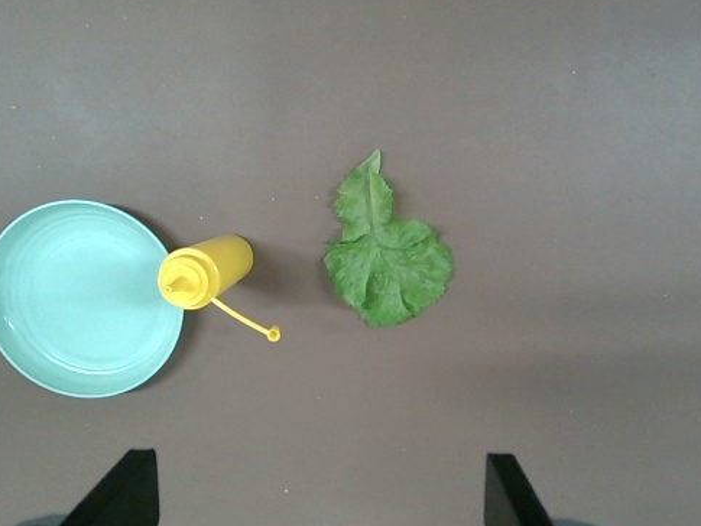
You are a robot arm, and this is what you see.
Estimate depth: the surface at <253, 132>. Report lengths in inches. Roughly 22 inches.
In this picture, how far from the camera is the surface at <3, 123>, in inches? Somewhere near 22 inches.
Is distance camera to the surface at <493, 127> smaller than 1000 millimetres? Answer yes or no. Yes.
